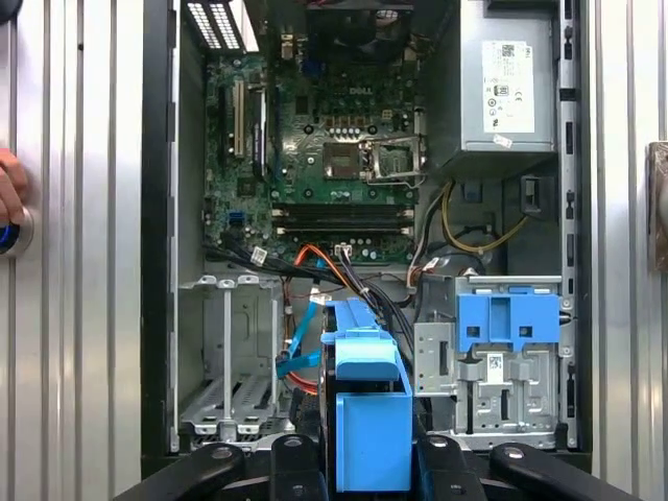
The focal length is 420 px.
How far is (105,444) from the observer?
493 mm

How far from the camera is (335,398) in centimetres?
11.7

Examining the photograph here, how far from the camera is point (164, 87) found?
0.32 m

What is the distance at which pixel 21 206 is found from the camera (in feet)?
1.55

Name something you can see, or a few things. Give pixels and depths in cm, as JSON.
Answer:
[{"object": "disk", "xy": [371, 419], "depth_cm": 11.3}]

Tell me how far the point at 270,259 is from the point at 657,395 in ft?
1.65

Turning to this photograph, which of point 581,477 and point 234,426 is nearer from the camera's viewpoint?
point 581,477

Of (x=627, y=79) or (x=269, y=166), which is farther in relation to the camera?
(x=627, y=79)

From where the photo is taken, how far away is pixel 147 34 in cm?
32.2

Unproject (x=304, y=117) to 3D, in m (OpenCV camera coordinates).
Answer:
(-0.032, -0.161, 0.483)

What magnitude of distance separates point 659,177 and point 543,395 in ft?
1.14

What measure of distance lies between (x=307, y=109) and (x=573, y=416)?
15.94 inches

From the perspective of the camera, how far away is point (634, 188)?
0.51 m

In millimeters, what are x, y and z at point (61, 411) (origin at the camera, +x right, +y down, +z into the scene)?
(-325, 188, 492)

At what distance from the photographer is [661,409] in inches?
19.95

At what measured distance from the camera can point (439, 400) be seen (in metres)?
0.35

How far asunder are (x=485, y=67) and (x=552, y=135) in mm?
80

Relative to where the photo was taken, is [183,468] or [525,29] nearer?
[183,468]
